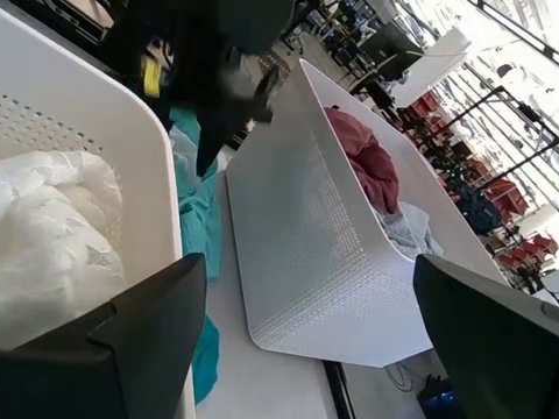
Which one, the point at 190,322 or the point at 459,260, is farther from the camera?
the point at 459,260

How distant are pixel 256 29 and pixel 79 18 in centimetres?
32.7

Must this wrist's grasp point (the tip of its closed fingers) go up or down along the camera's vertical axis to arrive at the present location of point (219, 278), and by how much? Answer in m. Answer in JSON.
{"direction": "down", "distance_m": 0.069}

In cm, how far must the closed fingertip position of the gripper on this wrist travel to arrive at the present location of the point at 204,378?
29.2

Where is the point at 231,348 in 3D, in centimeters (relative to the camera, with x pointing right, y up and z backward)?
(-5.4, -15.5, -41.6)

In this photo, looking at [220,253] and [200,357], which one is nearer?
[200,357]

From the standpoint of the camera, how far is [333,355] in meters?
0.501

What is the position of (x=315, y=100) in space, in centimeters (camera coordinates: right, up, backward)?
(4.5, 13.8, -47.5)

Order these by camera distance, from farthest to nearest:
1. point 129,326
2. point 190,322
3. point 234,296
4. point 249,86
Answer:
point 234,296 > point 249,86 > point 190,322 > point 129,326

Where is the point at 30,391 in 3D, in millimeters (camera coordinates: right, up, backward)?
(-27, -20, -40)

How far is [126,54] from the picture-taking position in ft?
1.693

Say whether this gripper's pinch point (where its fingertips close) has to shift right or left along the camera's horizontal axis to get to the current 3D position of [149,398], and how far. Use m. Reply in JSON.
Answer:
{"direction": "left", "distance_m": 0.033}

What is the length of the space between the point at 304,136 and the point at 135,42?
276mm

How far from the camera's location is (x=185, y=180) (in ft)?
1.525

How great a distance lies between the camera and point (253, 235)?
1.646 ft

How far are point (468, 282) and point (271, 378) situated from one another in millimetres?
403

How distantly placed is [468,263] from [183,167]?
1.401ft

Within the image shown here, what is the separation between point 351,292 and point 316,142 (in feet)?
0.606

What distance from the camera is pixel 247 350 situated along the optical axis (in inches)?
17.08

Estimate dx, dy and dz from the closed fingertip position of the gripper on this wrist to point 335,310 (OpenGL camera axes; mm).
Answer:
(49, -85, -276)

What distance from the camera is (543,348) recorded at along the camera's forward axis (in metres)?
0.061

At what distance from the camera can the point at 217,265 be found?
468 millimetres

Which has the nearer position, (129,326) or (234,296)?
(129,326)

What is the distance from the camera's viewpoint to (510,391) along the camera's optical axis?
69 millimetres

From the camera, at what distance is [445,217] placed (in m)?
0.607

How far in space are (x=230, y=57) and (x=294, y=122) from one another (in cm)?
18.7

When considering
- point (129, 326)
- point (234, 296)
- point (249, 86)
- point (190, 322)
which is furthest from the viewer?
point (234, 296)
